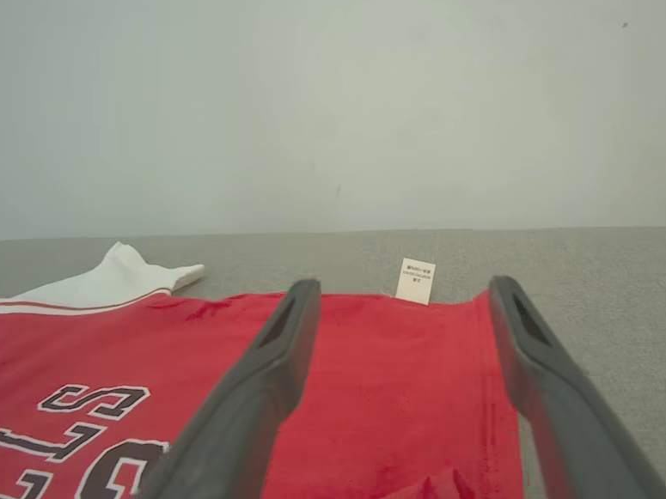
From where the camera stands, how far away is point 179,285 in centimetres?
39.5

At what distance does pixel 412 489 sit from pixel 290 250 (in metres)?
0.29

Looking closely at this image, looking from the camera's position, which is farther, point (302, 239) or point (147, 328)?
point (302, 239)

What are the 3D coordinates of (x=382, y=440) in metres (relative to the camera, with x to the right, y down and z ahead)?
(0.026, 0.103, 0.217)

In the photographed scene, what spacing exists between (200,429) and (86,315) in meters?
0.35

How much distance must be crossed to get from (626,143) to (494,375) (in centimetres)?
44.4

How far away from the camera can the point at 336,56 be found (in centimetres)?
55.0

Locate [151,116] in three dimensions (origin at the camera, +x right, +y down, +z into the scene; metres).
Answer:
(-0.248, -0.185, 0.652)

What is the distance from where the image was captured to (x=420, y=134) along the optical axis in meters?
0.56

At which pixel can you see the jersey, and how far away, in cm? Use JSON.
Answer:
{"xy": [383, 384], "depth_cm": 25.0}

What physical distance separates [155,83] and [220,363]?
481mm

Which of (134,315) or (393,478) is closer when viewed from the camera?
(393,478)

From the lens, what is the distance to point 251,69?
1.923ft

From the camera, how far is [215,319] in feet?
1.08

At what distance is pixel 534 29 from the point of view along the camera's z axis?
475mm

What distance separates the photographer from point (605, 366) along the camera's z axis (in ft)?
0.77

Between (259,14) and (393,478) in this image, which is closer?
(393,478)

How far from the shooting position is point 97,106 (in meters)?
0.67
